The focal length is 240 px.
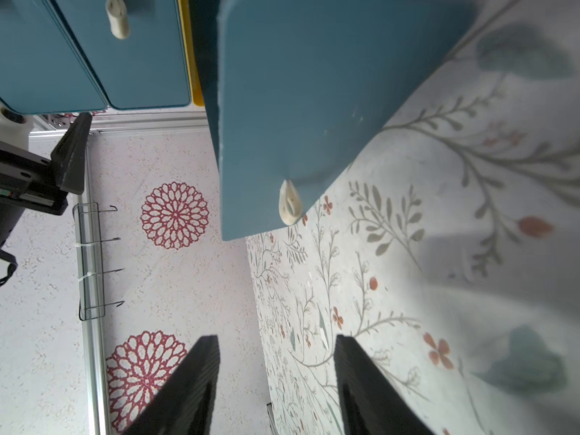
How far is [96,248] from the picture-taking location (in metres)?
0.546

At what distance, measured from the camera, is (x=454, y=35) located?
7.1cm

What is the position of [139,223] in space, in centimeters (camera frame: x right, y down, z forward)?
(-39.3, 1.3, 60.6)

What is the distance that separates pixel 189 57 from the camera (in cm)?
18.3

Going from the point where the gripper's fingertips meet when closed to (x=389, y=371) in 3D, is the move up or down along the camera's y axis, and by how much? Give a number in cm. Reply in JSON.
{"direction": "down", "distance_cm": 2.5}

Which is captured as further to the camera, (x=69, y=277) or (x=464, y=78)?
(x=69, y=277)

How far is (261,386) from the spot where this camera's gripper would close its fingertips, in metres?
0.660

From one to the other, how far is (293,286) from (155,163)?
56.6 centimetres

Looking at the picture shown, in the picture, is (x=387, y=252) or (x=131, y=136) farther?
(x=131, y=136)

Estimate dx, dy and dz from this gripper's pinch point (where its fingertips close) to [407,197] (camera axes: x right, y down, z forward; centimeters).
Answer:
(5.3, -5.7, 0.6)

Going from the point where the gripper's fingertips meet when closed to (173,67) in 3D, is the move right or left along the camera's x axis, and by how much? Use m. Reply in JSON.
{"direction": "left", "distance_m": 0.088}

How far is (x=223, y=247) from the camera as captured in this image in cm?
66.3

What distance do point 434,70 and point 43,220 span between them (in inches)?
30.84

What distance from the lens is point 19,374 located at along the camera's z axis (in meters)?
0.489

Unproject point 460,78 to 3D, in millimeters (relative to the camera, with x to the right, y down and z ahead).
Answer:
(51, -39, 76)

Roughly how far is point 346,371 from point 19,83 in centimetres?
27.1

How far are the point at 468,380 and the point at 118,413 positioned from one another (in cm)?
73.4

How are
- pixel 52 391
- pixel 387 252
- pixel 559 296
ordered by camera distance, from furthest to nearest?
pixel 52 391 → pixel 387 252 → pixel 559 296

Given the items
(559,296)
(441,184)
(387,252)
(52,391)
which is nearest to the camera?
(559,296)

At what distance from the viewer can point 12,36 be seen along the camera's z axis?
136 mm

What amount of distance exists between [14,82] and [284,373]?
425 mm

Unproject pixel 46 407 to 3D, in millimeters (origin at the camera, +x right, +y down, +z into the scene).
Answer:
(-526, 382, 496)

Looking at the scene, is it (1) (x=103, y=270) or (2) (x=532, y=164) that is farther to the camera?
(1) (x=103, y=270)

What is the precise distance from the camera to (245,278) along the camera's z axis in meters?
0.670

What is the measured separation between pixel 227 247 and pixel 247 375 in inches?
12.40

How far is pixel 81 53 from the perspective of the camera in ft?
0.519

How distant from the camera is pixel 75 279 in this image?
21.41 inches
